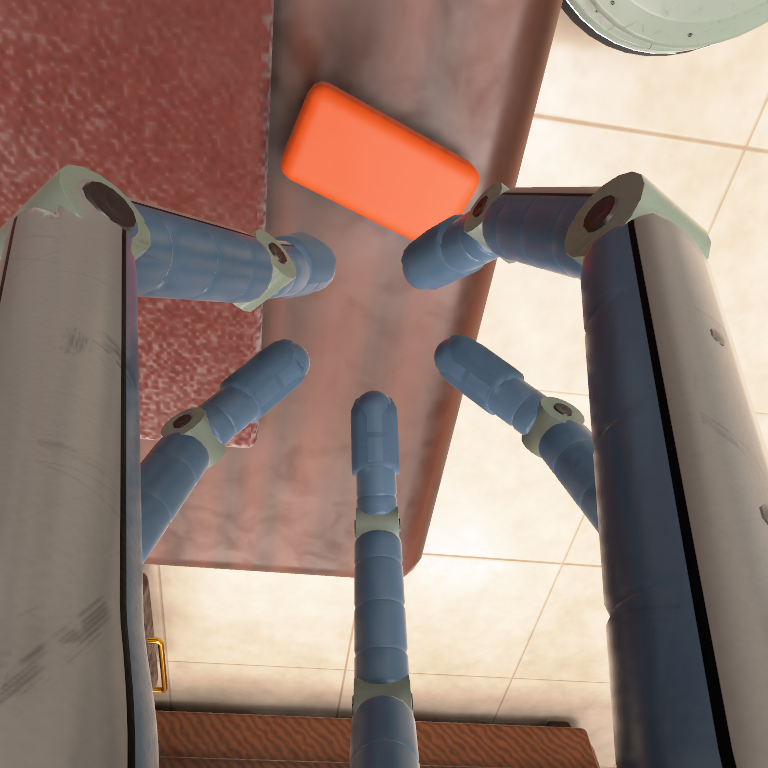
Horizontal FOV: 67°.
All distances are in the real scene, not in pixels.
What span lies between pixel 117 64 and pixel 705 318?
0.308 metres

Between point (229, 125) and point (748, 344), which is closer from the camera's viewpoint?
point (229, 125)

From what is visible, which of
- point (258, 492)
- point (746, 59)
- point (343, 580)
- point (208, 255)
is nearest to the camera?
point (208, 255)

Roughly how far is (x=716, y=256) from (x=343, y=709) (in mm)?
1932

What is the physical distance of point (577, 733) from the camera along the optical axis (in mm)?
2133

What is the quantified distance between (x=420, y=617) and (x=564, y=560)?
0.497m

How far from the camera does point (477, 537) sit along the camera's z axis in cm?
170.1

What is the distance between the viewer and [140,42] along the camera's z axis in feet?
0.904

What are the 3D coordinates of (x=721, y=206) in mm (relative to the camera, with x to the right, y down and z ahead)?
(700, -368, 1210)

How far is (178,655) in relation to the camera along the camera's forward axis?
1.946m

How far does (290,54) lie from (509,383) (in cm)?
23.4

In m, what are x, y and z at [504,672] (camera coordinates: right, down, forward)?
(0.427, 1.022, 2.065)

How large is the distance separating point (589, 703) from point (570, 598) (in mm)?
637

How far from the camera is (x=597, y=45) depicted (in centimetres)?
104.7

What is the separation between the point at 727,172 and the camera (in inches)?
46.20

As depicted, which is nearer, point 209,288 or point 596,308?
point 596,308

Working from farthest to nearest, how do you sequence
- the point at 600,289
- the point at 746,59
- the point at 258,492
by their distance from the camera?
the point at 746,59, the point at 258,492, the point at 600,289

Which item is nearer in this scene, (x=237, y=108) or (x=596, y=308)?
(x=596, y=308)

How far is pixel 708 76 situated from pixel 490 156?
3.356 ft

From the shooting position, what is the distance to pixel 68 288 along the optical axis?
0.062 meters

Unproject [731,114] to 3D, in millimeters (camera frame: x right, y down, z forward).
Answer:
(665, -516, 1116)

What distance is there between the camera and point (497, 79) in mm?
309

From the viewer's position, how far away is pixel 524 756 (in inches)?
80.20
